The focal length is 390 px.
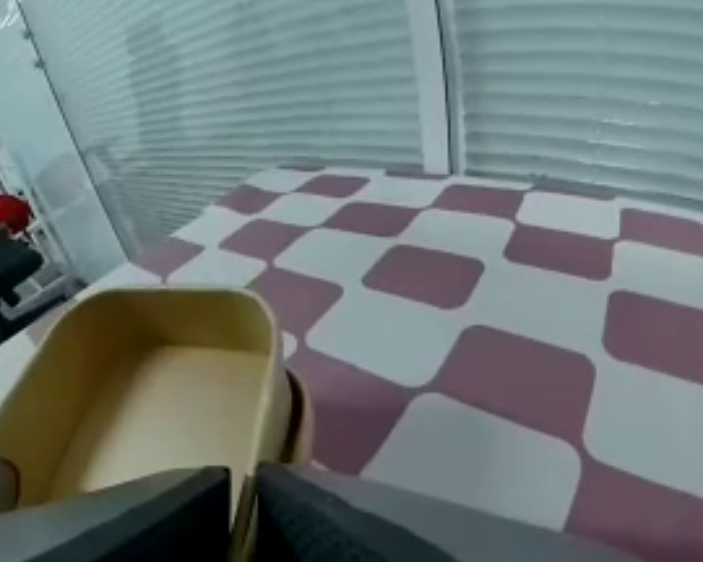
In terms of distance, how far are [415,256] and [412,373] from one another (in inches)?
4.92

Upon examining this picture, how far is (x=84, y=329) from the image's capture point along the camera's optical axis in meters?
0.143

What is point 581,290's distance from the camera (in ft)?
0.903

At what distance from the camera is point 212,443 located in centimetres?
14.1

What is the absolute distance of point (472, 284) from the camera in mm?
296

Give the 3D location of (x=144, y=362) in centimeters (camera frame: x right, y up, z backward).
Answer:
(-9.3, -3.9, -16.1)

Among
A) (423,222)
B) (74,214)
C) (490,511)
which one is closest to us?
(490,511)

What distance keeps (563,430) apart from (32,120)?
1.575m

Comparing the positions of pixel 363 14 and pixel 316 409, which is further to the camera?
pixel 363 14

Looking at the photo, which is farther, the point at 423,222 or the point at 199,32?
the point at 199,32

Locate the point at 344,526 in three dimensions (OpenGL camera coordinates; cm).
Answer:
(0.1, -5.2, -7.7)

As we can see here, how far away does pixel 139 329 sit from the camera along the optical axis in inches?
6.24

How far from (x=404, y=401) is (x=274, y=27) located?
1.649 feet

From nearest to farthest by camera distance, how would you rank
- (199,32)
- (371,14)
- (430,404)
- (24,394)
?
(24,394), (430,404), (371,14), (199,32)

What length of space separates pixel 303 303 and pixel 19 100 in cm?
145.2

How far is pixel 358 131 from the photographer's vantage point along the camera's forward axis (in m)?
0.517

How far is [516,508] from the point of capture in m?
0.165

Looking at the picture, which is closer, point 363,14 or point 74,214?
point 363,14

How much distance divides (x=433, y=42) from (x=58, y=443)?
45.6 centimetres

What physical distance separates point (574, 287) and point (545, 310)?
0.119 ft

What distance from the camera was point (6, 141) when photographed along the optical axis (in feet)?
4.214

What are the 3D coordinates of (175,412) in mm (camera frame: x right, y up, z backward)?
(-70, -56, -147)

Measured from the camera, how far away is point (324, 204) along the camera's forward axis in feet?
1.454
